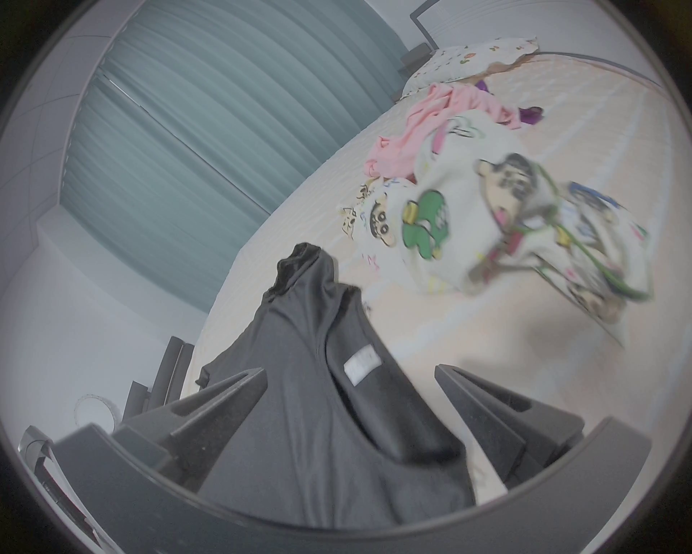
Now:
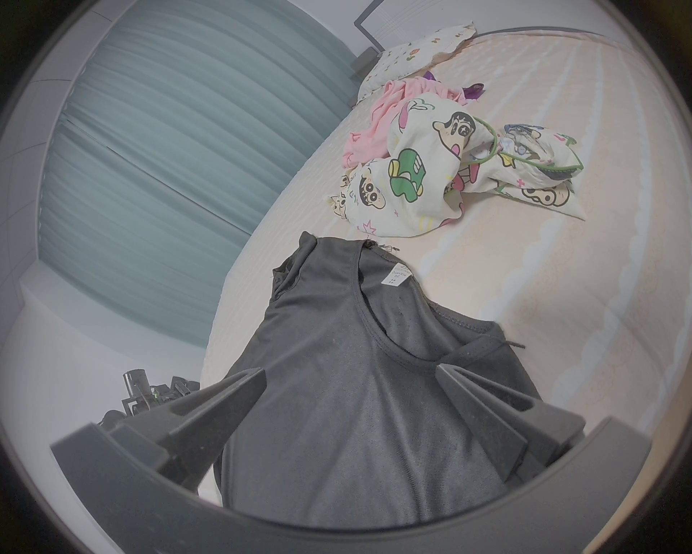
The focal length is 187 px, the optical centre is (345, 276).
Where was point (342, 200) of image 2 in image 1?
[351, 219]
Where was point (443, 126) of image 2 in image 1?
[491, 169]
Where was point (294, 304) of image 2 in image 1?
[281, 317]
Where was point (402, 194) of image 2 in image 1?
[415, 246]
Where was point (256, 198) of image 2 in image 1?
[281, 178]
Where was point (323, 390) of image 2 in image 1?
[287, 422]
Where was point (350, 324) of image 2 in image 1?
[326, 369]
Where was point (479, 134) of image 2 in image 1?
[538, 194]
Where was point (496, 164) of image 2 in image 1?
[547, 241]
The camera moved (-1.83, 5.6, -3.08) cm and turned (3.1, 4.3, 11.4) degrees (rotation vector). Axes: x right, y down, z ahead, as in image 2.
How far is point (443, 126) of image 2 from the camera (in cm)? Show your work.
Match in image 1: (491, 169)
Lens distortion: too large to triangulate
Estimated depth: about 11.8 cm
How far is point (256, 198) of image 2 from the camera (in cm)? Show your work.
Match in image 1: (281, 178)
Lens distortion: too large to triangulate
Estimated depth: about 132.9 cm
